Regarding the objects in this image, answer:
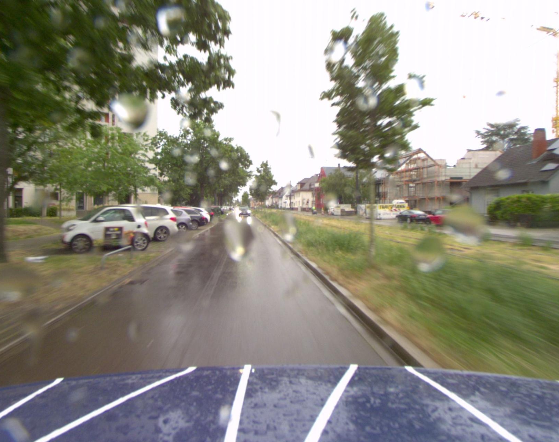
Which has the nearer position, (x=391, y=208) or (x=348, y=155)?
(x=348, y=155)

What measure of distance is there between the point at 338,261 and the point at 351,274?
2004 mm

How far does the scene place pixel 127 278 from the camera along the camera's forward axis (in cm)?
718

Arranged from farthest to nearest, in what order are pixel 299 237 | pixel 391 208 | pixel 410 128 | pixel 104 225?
1. pixel 391 208
2. pixel 299 237
3. pixel 104 225
4. pixel 410 128

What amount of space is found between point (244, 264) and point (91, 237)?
4927mm

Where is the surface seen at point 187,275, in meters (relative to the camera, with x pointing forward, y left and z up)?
(7.79, 2.38, -1.38)

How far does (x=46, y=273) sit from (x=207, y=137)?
23.5m

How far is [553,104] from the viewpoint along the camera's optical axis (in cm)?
5715

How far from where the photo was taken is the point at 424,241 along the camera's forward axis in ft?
53.2

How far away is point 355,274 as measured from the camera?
6.35 m

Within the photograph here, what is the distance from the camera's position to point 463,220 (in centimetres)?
2495

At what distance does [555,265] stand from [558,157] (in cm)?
2499

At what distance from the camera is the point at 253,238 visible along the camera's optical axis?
53.0 ft

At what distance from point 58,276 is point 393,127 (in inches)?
305

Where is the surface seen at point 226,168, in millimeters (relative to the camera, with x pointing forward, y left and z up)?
(29816, 5338, 5121)

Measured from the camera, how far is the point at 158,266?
29.5ft

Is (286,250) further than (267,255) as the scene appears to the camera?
Yes

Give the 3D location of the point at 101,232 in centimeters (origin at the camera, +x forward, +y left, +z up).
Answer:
(952, 575, -37)

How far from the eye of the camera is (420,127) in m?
7.01

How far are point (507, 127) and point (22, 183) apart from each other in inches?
3327

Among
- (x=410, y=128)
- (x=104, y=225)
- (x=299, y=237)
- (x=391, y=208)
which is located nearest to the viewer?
(x=410, y=128)

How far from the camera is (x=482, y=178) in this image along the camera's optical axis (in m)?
35.2
